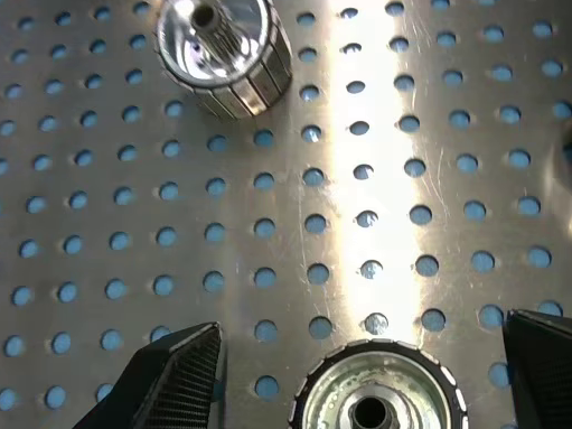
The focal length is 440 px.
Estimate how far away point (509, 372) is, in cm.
10.6
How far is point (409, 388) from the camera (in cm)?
9.2
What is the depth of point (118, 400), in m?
0.068
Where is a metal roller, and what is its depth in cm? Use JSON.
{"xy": [223, 48], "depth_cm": 12.5}
